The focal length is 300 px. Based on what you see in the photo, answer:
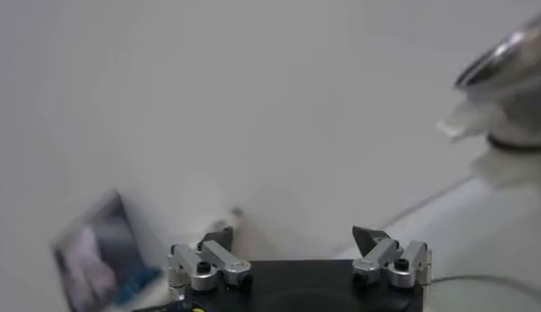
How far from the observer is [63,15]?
2.552 ft

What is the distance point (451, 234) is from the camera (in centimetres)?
47.6

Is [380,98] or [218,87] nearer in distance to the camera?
[380,98]

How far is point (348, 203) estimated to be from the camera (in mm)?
672

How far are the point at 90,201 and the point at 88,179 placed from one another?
0.220 feet

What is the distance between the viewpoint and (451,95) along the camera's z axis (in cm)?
57.7

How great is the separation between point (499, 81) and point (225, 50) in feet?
1.843

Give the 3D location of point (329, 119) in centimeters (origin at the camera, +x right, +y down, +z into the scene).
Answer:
(13.0, -7.9, 65.1)

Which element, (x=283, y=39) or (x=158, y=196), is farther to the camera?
(x=158, y=196)

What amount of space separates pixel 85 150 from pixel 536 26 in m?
0.996

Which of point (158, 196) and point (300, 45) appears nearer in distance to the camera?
point (300, 45)

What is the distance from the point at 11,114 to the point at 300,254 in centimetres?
94.3

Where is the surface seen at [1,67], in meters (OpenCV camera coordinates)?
(-0.779, -0.254, 0.882)

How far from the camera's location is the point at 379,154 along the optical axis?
0.635m

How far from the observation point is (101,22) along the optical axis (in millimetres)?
753

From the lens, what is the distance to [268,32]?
64.9cm

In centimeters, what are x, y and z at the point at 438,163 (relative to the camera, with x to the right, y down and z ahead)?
(34.8, 1.5, 60.5)

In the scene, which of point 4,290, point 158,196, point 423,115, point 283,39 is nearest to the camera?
point 423,115

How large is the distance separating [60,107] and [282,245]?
729 mm

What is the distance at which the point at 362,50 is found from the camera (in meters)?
0.606

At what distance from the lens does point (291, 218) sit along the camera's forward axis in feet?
2.351

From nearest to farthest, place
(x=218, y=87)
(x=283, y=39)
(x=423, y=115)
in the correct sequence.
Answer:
1. (x=423, y=115)
2. (x=283, y=39)
3. (x=218, y=87)

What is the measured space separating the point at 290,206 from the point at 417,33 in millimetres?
453
